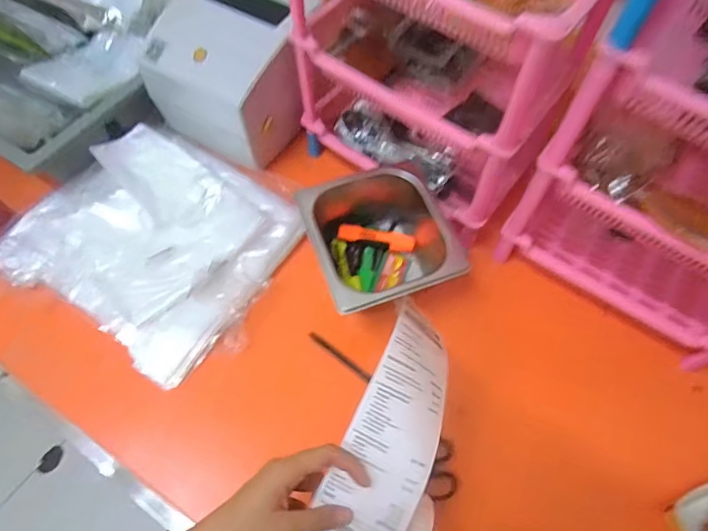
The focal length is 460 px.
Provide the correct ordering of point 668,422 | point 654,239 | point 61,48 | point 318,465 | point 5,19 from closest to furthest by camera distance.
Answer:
point 318,465, point 654,239, point 668,422, point 5,19, point 61,48

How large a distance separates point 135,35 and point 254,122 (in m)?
0.28

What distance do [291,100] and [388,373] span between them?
421mm

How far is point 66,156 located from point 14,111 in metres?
0.12

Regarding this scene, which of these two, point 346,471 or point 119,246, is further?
point 119,246

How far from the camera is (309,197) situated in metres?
0.57

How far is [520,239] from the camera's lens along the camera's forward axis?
0.59 m

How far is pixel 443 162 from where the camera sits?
0.64 meters

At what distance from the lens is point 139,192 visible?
0.66m

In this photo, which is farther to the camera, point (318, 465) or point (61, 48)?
point (61, 48)

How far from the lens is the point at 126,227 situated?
0.63m

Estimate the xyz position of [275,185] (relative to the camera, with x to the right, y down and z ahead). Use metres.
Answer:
(-0.114, -0.118, 0.695)

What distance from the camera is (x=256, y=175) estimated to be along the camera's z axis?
701 mm

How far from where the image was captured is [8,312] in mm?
616

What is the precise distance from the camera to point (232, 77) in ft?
2.06

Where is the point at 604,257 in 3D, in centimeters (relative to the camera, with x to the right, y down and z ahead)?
(35.5, -1.1, 63.5)

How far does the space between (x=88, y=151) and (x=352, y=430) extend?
0.53m

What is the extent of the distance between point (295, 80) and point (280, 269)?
0.25 meters

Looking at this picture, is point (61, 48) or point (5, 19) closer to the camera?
point (5, 19)

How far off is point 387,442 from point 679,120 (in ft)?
1.19

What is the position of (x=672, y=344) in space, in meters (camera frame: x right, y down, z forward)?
(0.408, 0.102, 0.566)

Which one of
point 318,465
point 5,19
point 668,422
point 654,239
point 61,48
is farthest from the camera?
point 61,48

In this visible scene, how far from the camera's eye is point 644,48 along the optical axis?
16.81 inches
